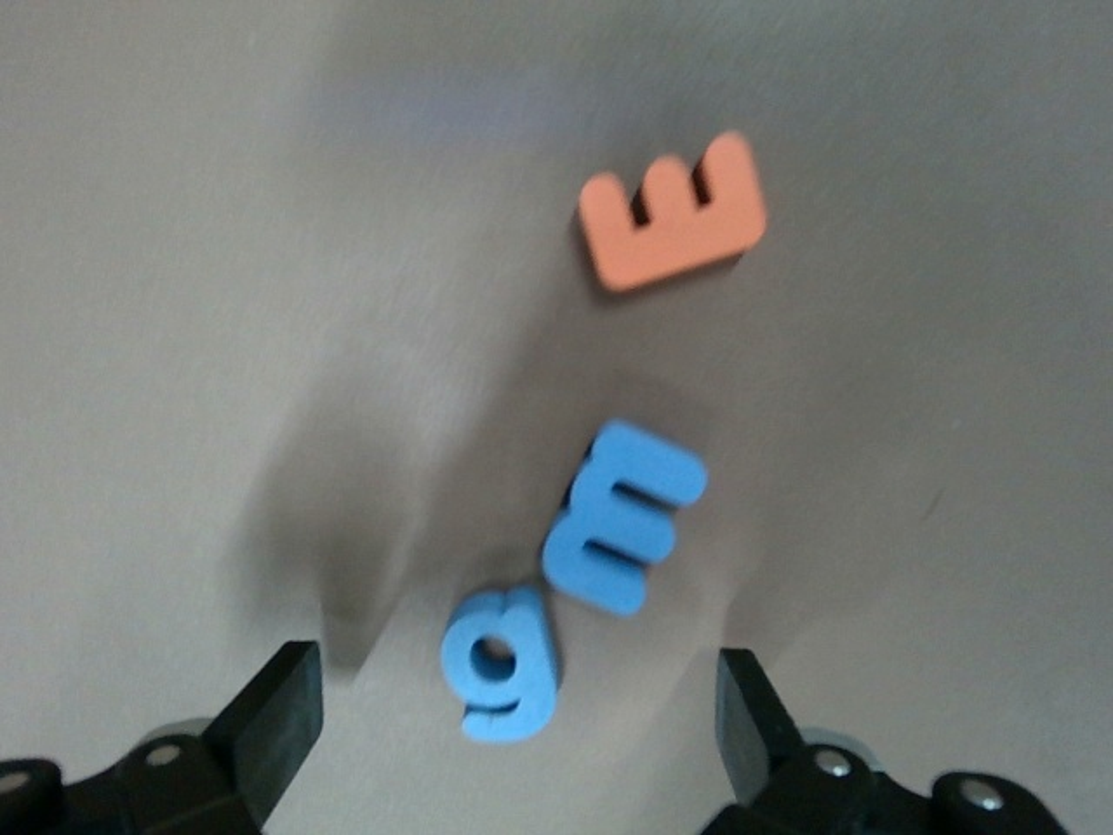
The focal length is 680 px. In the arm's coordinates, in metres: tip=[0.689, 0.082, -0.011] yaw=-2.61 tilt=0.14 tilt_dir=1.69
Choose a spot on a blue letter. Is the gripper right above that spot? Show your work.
Blue letter: pixel (508, 694)
Spot straight below the gripper: (519, 679)
Error right in the image: about 0.000 m
Error up in the image: about 0.006 m, after correcting for the viewing angle (in raw pixels, the point is below the landing spot)
Image right, in the arm's axes = (cos(yaw), sin(yaw)) = (cos(-2.61), sin(-2.61)) = (-0.862, -0.507)
Image up, in the arm's axes = (-sin(yaw), cos(yaw)) = (0.507, -0.862)
Move = error right * image right + error up * image up = 0.000 * (-0.862, -0.507) + 0.006 * (0.507, -0.862) = (0.003, -0.005) m
New position = tip + move = (0.689, 0.082) + (0.003, -0.005) = (0.692, 0.077) m
Distance to move = sqrt(0.003^2 + (-0.005)^2) = 0.006 m
Lined up (within 0.02 m)? 0.006 < 0.02, so yes
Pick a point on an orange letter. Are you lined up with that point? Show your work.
Orange letter: pixel (701, 218)
Spot straight below the gripper: (519, 679)
Error right in the image: about 0.039 m
Error up in the image: about 0.106 m
Image right, in the arm's axes = (cos(yaw), sin(yaw)) = (cos(-2.61), sin(-2.61)) = (-0.862, -0.507)
Image up, in the arm's axes = (-sin(yaw), cos(yaw)) = (0.507, -0.862)
Move = error right * image right + error up * image up = 0.039 * (-0.862, -0.507) + 0.106 * (0.507, -0.862) = (0.020, -0.111) m
New position = tip + move = (0.689, 0.082) + (0.020, -0.111) = (0.709, -0.029) m
Distance to move = sqrt(0.020^2 + (-0.111)^2) = 0.113 m
Lined up (within 0.02 m)? 0.113 >= 0.02, so no
